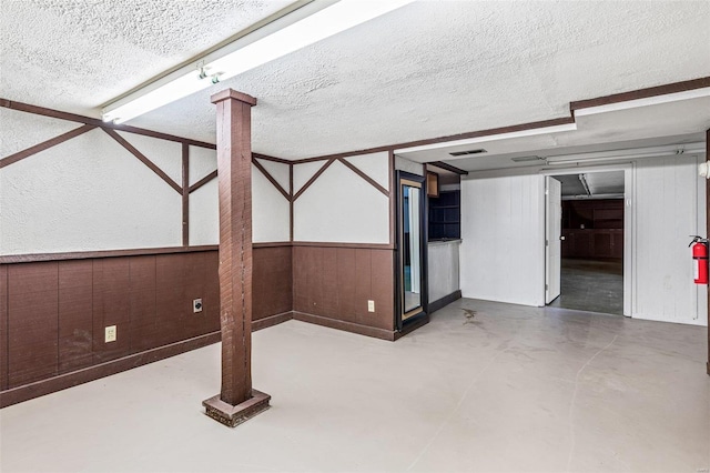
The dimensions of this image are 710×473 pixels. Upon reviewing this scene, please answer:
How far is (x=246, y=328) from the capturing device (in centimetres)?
250

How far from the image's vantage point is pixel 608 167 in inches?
195

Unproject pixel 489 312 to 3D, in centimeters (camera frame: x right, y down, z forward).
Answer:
(193, 109, 514)

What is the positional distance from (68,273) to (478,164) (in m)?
5.13

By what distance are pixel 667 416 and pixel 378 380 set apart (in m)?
1.94

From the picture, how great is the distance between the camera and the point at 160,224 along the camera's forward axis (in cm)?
345

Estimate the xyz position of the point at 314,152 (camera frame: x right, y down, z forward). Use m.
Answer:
(-0.50, -1.02, 4.39)

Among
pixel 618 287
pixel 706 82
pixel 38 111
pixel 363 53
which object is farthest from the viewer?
pixel 618 287

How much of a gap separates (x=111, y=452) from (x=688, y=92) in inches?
161

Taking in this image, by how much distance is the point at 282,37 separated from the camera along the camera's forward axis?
164cm

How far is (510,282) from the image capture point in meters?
5.70

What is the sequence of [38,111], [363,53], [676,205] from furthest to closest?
1. [676,205]
2. [38,111]
3. [363,53]

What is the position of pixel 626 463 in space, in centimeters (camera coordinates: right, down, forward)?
(143, 120, 190)

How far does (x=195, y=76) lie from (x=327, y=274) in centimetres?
297

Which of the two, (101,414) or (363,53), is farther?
(101,414)

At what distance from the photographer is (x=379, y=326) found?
13.6 feet

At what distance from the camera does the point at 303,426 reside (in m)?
2.28

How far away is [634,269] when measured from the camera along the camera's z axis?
15.6ft

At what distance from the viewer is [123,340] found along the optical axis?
125 inches

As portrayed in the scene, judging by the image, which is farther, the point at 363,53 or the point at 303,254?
the point at 303,254

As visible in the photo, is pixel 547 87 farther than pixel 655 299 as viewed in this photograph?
No

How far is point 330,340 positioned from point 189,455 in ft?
6.96

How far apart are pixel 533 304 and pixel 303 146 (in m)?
4.14
